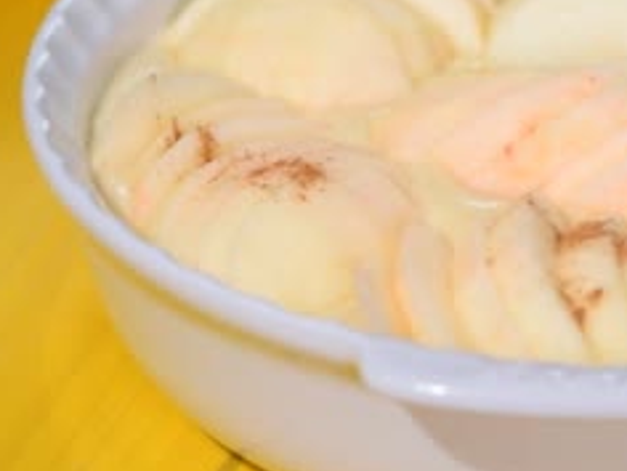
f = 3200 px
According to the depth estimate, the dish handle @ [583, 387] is 61 cm from the camera.
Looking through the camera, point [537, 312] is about 65 cm away.
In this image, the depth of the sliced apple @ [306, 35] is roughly 76 cm.
